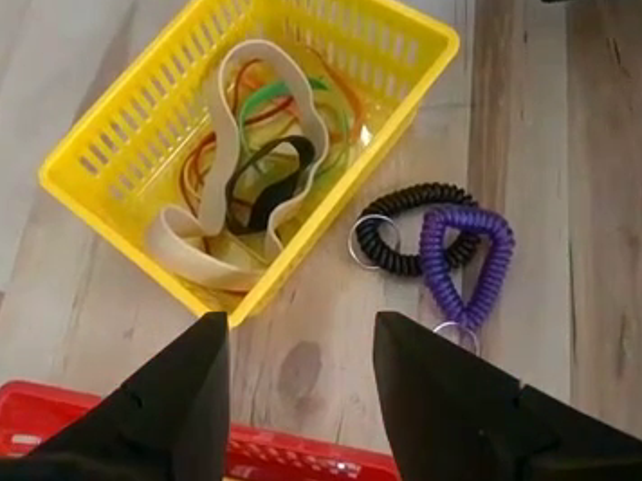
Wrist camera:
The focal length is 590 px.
* **camera range gap the spot at column 76, row 53 over the spot at column 392, row 200:** 5.3 cm.
* **farther target (the spot at column 188, row 35, the spot at column 217, row 400):** The spot at column 188, row 35.
* **nearer of the spot at column 137, row 328 and the spot at column 449, row 445:** The spot at column 449, row 445.
* **the spot at column 545, row 215 distance to camera:** 27.4 cm.
